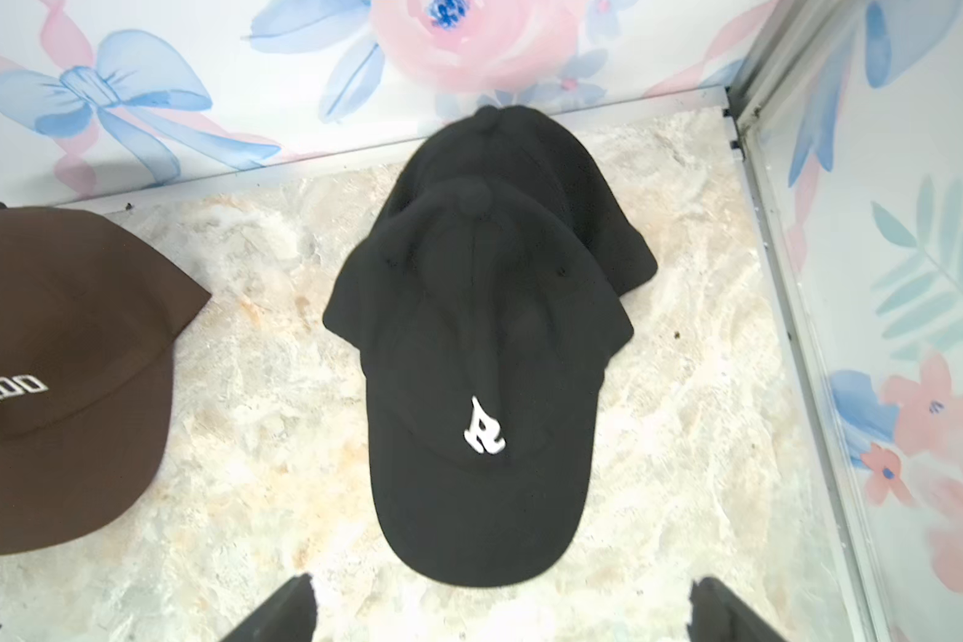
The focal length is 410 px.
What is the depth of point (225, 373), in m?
0.33
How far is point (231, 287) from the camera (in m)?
0.34
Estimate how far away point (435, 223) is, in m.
0.21
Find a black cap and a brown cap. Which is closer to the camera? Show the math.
Black cap: at (475, 307), depth ≈ 19.4 cm
Brown cap: at (69, 307), depth ≈ 27.1 cm
Depths: 19.4 < 27.1
Answer: black cap
